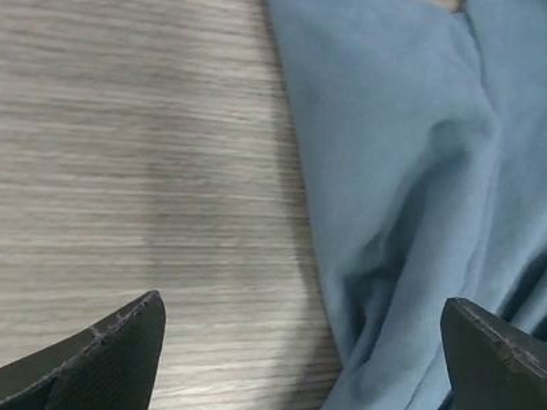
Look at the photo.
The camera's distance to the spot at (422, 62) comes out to 19.2 centimetres.
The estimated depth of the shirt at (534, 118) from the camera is 21.5 centimetres.
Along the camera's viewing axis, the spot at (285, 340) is 20.2 centimetres out.
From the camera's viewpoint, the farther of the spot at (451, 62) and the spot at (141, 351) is the spot at (451, 62).
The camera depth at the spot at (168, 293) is 19.1 centimetres.
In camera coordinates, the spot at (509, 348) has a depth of 9.7 centimetres.
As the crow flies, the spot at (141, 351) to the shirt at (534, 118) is 18.0 centimetres.
